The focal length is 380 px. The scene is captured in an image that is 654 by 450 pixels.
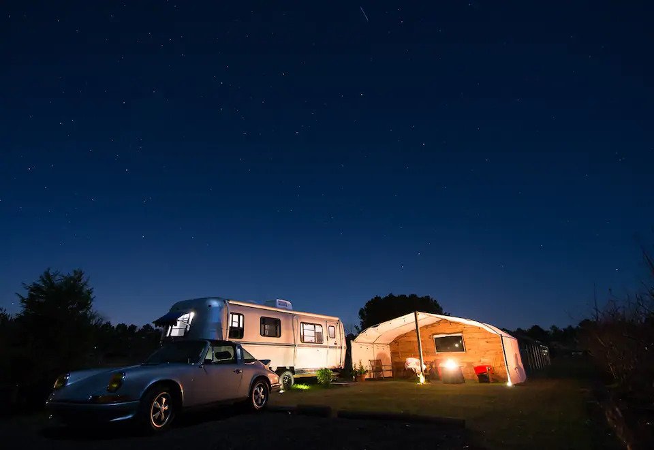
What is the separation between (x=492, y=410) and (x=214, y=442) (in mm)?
6615

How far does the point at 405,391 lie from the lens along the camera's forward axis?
13891 mm

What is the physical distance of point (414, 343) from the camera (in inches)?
894

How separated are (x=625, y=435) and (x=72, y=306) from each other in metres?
12.7

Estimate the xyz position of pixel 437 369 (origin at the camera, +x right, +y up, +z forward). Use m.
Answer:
(5.67, -7.40, 19.41)

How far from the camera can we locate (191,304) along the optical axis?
41.4 feet

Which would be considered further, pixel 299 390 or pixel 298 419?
pixel 299 390

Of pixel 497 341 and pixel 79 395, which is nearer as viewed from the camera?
pixel 79 395

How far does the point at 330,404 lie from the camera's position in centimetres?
1020

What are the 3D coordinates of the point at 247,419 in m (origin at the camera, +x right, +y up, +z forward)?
(-1.64, -4.01, 7.83)

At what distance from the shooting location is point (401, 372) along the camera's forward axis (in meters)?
22.9

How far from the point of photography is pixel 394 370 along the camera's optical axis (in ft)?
76.0

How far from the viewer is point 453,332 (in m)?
21.3

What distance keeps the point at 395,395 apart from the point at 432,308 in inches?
1780

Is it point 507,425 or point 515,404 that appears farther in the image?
point 515,404

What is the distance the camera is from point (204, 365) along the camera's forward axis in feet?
24.9

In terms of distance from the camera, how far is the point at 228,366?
320 inches

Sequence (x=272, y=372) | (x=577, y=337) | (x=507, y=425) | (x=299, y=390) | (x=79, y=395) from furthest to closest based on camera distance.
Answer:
(x=577, y=337) > (x=299, y=390) > (x=272, y=372) > (x=507, y=425) > (x=79, y=395)

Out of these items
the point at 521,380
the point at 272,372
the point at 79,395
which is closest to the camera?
the point at 79,395

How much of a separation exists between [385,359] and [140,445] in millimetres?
19011

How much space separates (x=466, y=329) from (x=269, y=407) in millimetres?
15042

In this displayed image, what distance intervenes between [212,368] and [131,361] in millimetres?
34635

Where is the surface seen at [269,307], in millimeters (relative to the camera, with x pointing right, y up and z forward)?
(-2141, -3065, 14094)
